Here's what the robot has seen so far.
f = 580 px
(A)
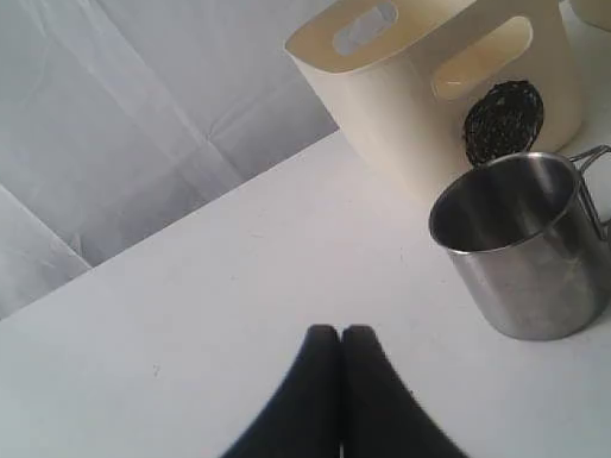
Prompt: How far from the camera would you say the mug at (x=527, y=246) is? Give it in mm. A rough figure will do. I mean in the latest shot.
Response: 279 mm

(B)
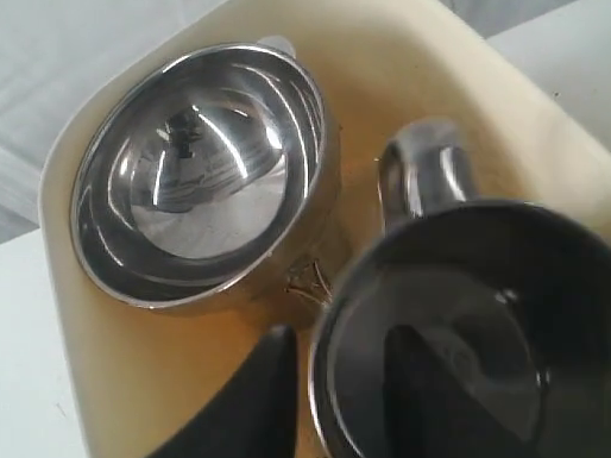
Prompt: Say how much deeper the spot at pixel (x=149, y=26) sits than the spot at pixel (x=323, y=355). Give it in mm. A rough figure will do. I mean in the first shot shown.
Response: 621 mm

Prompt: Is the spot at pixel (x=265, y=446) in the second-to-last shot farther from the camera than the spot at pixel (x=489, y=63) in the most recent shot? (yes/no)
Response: No

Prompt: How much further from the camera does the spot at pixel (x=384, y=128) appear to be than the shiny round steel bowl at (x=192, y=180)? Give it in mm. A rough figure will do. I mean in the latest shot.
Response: 75 mm

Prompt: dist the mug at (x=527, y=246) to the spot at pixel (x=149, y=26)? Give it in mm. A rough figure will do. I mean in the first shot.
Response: 591 mm

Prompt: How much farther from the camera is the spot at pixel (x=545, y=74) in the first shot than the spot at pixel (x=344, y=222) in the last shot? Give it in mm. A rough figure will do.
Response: 67 mm

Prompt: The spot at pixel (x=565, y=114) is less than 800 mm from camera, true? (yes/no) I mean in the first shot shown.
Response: Yes

